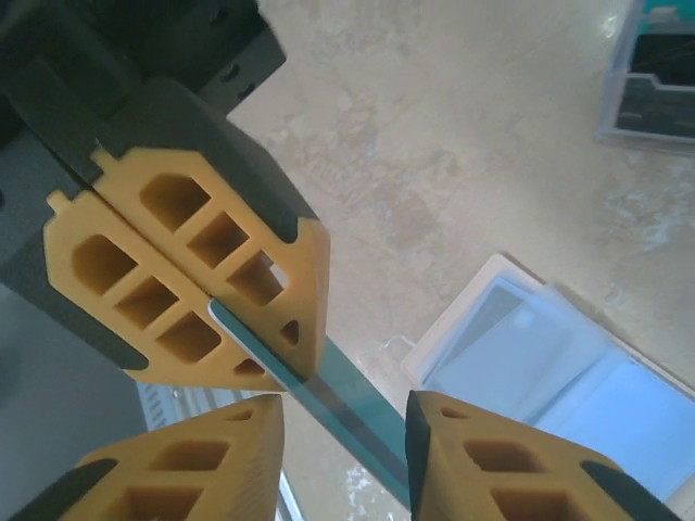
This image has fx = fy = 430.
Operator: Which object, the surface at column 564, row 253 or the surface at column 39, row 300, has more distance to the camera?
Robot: the surface at column 564, row 253
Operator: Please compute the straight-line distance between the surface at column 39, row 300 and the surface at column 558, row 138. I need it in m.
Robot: ~0.311 metres
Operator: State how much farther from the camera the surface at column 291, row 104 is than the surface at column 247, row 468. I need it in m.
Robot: ~0.393 metres
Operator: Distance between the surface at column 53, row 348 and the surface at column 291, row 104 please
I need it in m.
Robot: ~0.451 metres
